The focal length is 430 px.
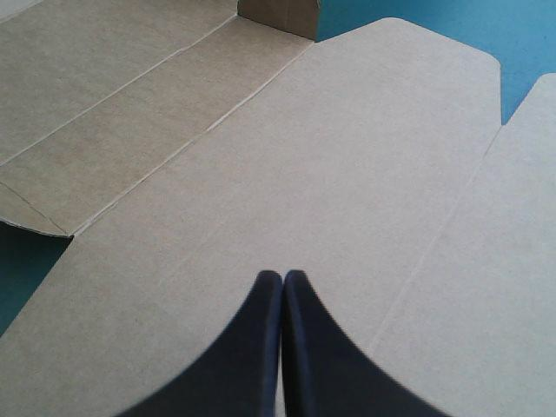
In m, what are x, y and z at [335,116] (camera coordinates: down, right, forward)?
(-0.060, 0.049, 0.360)

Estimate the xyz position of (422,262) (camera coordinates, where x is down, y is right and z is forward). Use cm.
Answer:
(4.7, 9.3, 27.5)

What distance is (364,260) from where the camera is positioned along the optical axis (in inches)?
10.83

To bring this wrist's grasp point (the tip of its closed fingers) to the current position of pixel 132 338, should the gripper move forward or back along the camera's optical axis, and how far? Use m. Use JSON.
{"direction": "forward", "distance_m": 0.119}

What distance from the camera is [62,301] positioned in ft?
0.834

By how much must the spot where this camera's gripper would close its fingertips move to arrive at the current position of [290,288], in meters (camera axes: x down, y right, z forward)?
(-0.008, 0.002, -0.018)

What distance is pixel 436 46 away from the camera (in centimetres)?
42.9

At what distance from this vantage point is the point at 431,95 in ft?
1.246

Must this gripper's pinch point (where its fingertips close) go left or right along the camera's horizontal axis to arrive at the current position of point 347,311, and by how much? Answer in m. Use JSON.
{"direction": "right", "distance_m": 0.040}

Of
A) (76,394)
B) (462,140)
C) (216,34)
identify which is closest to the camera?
(76,394)

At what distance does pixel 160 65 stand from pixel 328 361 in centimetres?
37.5

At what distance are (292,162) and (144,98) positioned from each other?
0.144 metres

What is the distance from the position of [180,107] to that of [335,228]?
17.2 centimetres

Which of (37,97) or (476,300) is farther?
(37,97)

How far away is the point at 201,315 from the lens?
0.820 feet

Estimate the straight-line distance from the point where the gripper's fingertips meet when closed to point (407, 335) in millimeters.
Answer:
152

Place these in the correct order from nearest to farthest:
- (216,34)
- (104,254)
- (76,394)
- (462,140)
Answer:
(76,394) < (104,254) < (462,140) < (216,34)

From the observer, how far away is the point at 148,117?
1.166 feet

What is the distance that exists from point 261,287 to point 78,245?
0.214m

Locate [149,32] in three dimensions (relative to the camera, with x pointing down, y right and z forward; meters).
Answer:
(-0.157, -0.128, 0.434)

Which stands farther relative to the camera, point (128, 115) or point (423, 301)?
point (128, 115)

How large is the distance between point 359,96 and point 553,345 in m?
0.231

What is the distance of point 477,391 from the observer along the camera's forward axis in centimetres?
22.8

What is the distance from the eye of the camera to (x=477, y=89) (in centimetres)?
38.8

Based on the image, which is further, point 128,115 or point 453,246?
point 128,115

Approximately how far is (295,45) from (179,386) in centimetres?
39.8

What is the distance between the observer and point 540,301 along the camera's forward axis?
0.854 feet
